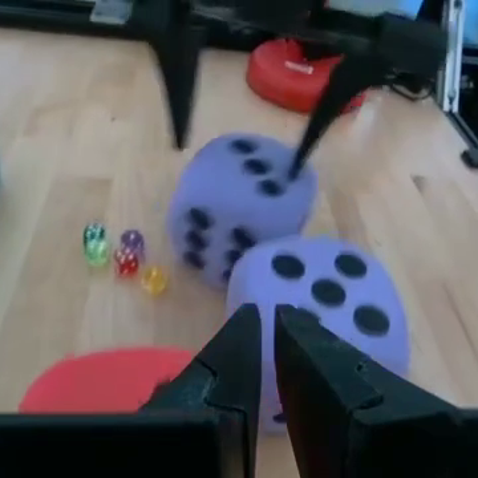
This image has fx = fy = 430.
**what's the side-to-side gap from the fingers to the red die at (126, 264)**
8.0 cm to the left.

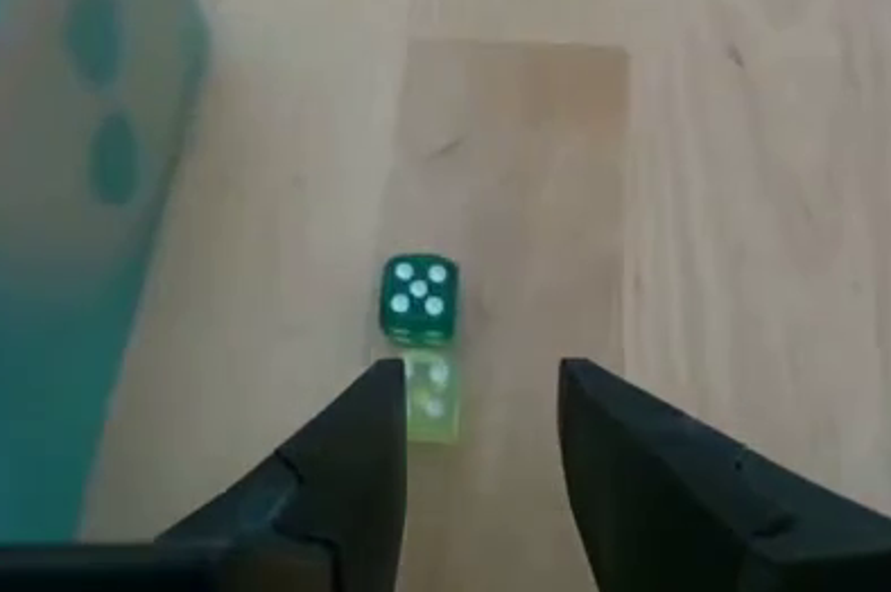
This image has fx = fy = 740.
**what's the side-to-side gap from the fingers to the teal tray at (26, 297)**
6.5 cm to the left.

